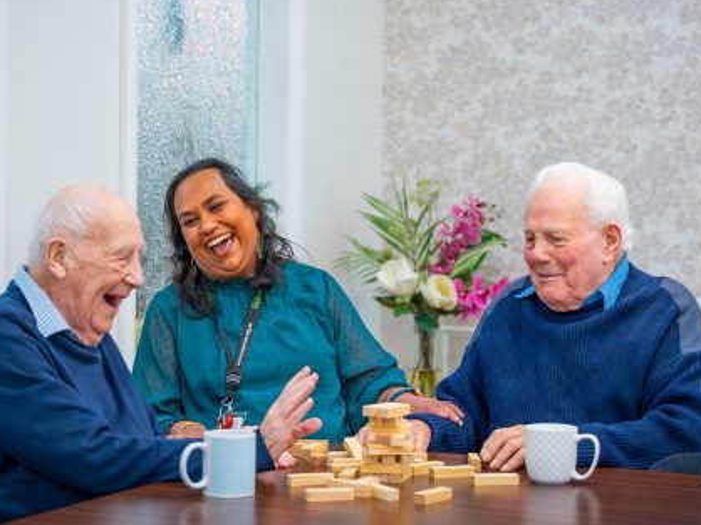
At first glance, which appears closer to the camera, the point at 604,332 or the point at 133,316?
the point at 604,332

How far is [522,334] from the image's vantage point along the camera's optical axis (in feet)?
8.52

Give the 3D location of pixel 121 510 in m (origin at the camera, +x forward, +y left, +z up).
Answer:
(1.81, 0.31, -0.33)

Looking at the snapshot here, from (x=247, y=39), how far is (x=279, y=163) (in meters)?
0.40

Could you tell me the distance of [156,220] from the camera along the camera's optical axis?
3.71 meters

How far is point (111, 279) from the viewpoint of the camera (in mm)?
2257

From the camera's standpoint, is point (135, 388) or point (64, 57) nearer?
point (135, 388)

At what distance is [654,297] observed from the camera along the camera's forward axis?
99.2 inches

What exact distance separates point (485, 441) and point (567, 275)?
355 mm

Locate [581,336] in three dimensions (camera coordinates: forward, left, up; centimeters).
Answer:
(252, -43, -14)

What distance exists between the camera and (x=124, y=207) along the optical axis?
7.50 ft

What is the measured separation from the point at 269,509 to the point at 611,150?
2.91 metres

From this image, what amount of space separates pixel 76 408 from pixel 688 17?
119 inches

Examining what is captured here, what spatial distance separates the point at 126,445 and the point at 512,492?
0.58 m

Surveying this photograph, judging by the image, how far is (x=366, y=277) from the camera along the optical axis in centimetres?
465

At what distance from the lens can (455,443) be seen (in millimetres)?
2534

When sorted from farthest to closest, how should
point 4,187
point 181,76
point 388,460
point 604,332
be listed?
point 181,76
point 4,187
point 604,332
point 388,460

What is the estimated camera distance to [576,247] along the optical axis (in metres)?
2.54

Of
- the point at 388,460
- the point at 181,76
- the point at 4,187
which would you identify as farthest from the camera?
the point at 181,76

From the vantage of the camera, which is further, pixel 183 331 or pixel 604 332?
pixel 183 331

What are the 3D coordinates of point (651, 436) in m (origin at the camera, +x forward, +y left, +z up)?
(2.31, -0.51, -0.30)

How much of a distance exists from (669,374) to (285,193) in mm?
2048

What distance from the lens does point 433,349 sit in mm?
4600
